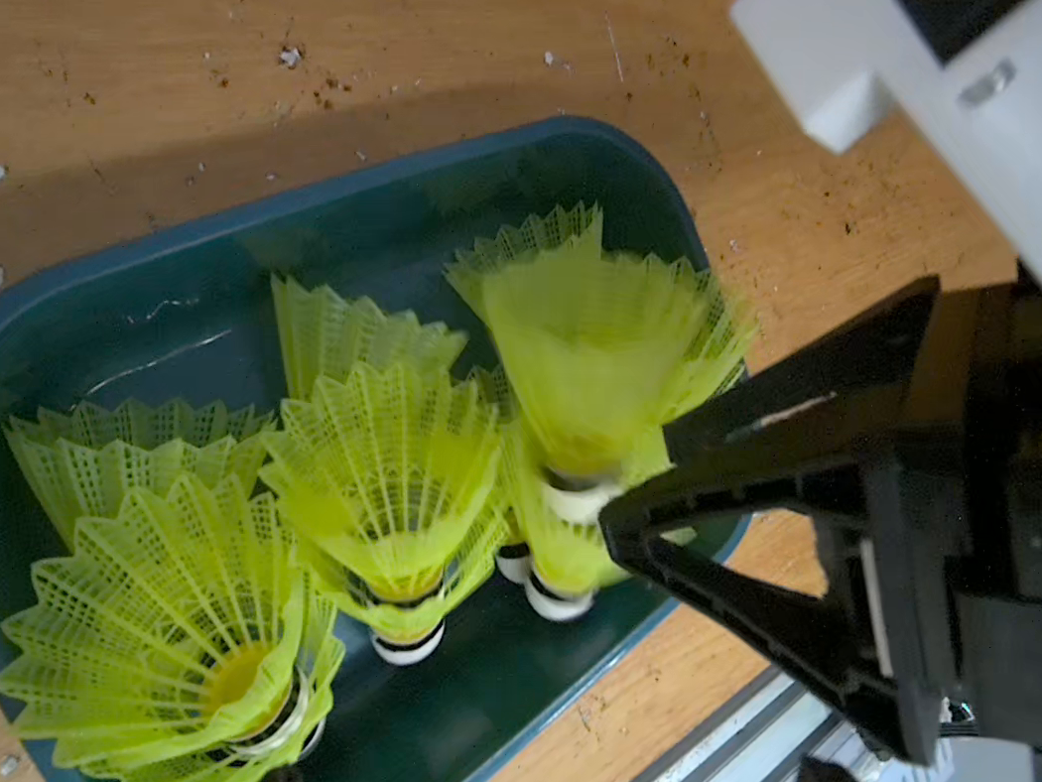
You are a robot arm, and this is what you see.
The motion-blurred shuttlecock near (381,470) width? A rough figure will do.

Maybe 6 cm.

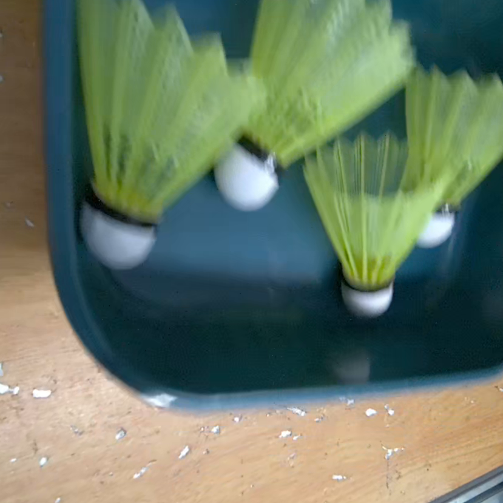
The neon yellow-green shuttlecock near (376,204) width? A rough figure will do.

Maybe 5 cm.

